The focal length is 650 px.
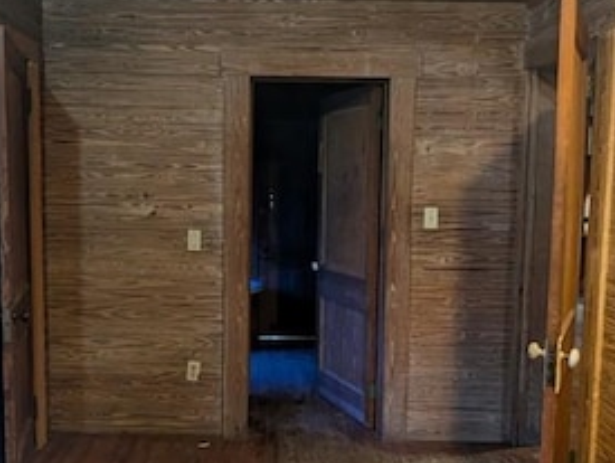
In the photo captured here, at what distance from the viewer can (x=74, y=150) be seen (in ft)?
11.6

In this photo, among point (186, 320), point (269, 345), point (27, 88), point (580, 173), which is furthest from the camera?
point (269, 345)

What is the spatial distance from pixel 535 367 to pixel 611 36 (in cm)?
178

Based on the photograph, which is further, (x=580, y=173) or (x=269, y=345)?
(x=269, y=345)

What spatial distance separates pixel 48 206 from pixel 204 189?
0.88 meters

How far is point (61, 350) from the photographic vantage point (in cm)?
362

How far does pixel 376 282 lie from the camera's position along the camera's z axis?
3.87 meters

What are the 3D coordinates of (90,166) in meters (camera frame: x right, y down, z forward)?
(-1.22, -0.36, 3.56)

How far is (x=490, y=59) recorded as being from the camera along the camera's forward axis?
3649mm

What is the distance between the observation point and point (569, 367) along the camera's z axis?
235 centimetres

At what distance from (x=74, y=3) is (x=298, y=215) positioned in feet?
10.1

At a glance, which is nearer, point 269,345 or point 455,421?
point 455,421

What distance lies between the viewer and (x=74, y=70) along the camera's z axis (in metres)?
3.51

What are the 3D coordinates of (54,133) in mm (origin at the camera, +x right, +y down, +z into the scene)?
(-1411, -546, 3535)

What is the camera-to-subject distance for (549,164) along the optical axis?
11.6 ft

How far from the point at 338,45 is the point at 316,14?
0.21m

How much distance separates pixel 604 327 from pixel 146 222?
7.64ft

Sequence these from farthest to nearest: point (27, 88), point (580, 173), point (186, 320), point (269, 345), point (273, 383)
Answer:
point (269, 345)
point (273, 383)
point (186, 320)
point (27, 88)
point (580, 173)

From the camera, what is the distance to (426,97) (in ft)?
11.9

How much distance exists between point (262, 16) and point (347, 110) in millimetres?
878

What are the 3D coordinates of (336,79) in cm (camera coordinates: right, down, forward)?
(15, -84, 363)

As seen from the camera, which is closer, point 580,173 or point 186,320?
point 580,173

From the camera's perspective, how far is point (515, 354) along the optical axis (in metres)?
3.72
